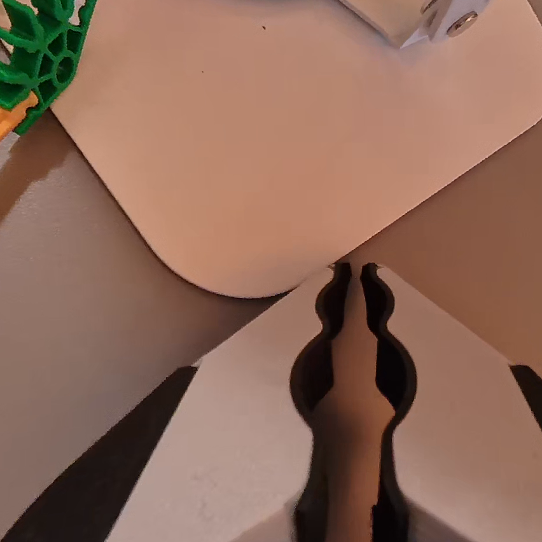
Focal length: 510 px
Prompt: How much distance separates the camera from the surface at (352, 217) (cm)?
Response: Maybe 15.7 cm.

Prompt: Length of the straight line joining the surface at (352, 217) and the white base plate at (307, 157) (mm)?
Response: About 22 mm, straight-line.

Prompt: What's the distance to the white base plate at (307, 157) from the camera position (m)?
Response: 0.157 m, roughly.

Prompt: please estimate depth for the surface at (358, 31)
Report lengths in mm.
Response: I'd estimate 170 mm.

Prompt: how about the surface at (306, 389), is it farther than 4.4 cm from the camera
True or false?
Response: True

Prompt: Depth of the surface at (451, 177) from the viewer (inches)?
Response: Close to 6.7 in.

